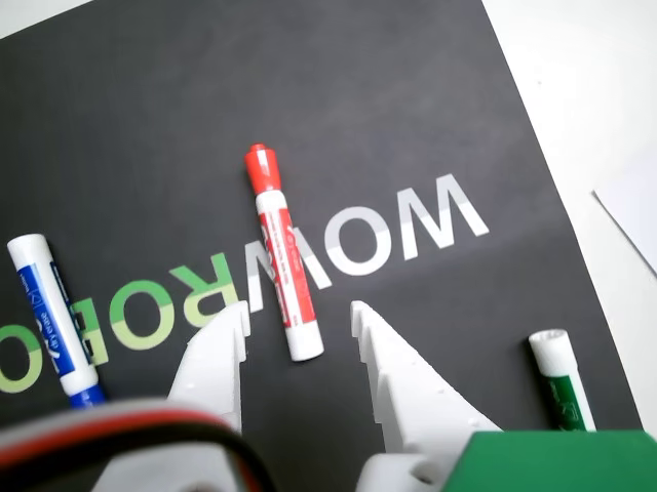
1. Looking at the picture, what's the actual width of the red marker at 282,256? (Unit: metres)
0.019 metres
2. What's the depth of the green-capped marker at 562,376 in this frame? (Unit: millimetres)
151 millimetres
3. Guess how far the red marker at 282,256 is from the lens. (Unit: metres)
0.163 metres
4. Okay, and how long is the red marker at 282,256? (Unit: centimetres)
14.6 centimetres
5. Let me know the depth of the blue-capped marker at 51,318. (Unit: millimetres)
163 millimetres
